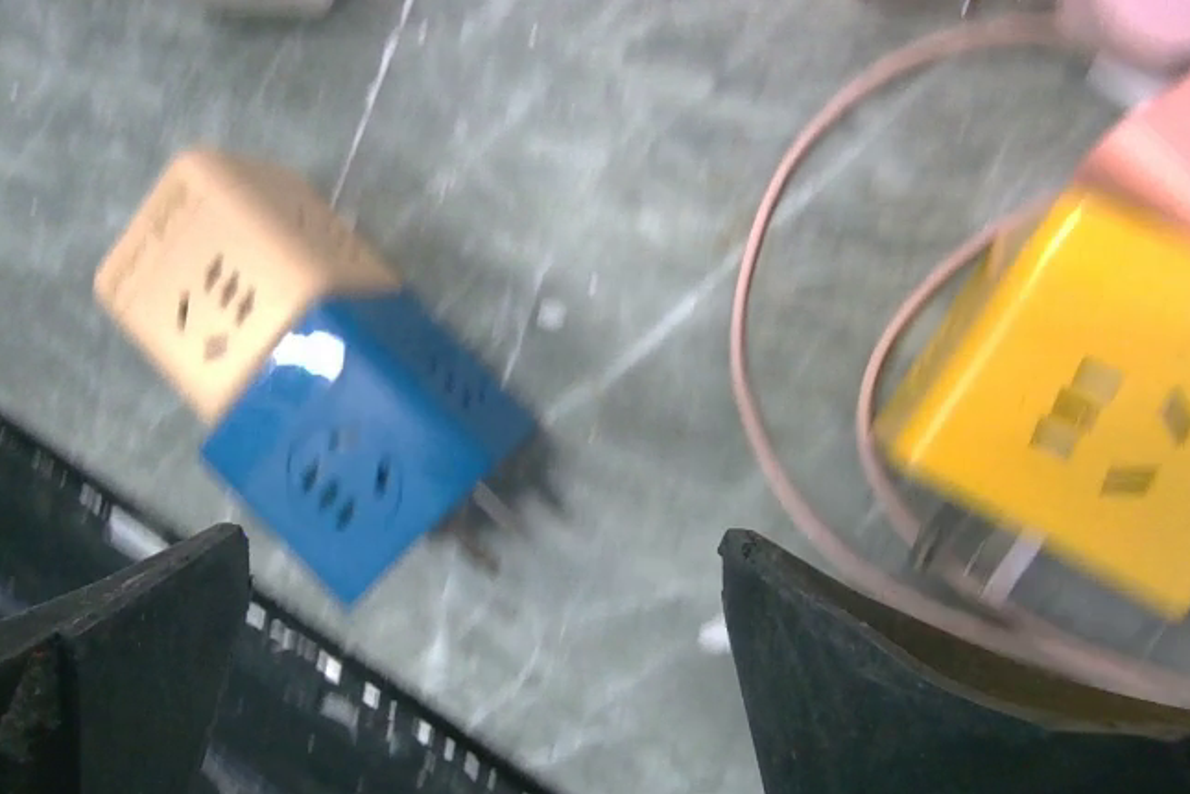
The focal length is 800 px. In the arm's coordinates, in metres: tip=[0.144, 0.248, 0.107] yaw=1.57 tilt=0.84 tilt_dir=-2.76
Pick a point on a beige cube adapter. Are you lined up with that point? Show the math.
Beige cube adapter: at (235, 250)
Spot straight below the gripper: (621, 471)
Offset right in the picture ≈ -0.087 m
Offset up in the picture ≈ 0.061 m
Picture right, in the arm's axes = (cos(yaw), sin(yaw)) = (cos(1.57), sin(1.57)) = (0.001, 1.000)
Picture up, in the arm's axes = (-sin(yaw), cos(yaw)) = (-1.000, 0.001)
Move = offset right × picture right + offset up × picture up = -0.087 × (0.001, 1.000) + 0.061 × (-1.000, 0.001) = (-0.061, -0.087) m
Goal = tip + move = (0.144, 0.248) + (-0.061, -0.087) = (0.083, 0.161) m
Length of the move = √((-0.061)² + (-0.087)²) = 0.106 m
Lined up (within 0.02 m)? 0.106 ≥ 0.02, so no
